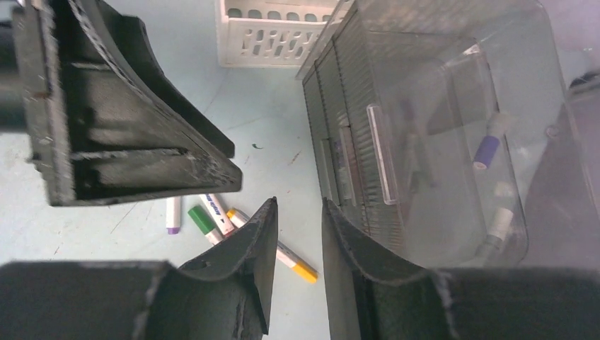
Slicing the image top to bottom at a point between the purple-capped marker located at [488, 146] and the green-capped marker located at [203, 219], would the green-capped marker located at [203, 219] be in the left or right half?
left

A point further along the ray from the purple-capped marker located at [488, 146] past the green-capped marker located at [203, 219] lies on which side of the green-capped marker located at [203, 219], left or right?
left

